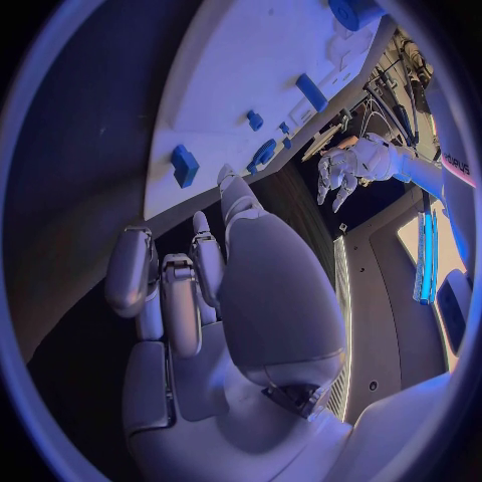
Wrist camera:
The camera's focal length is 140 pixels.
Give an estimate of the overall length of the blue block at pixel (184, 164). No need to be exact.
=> 0.03 m
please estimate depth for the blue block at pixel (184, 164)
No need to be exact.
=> 0.09 m
